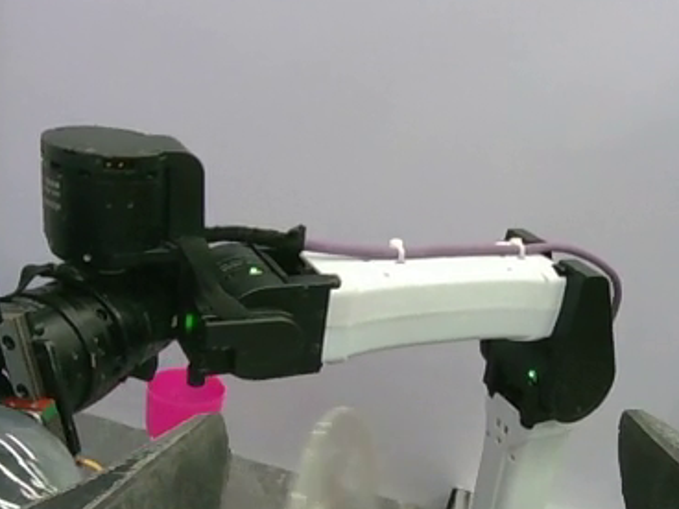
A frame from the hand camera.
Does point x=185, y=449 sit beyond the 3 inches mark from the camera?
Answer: Yes
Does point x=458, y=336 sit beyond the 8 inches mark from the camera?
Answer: Yes
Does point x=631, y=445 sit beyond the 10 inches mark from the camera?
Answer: No
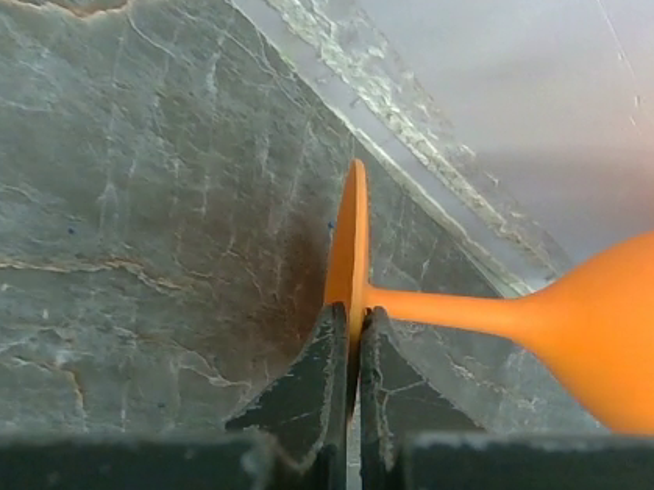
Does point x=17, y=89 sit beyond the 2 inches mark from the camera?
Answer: Yes
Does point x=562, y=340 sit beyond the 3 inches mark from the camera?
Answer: Yes
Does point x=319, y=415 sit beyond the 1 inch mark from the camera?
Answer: Yes
